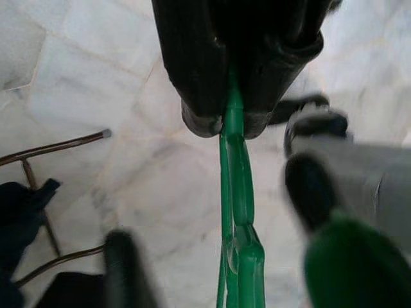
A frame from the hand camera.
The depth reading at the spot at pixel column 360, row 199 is 8.9 inches.
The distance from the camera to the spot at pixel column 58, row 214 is 34.8 inches.
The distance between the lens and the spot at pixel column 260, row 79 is 2.5 inches.
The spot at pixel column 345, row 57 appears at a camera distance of 25.6 inches.
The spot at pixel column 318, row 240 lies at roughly 3.3 inches from the camera.
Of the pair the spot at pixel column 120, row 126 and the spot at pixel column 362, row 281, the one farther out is the spot at pixel column 120, row 126.
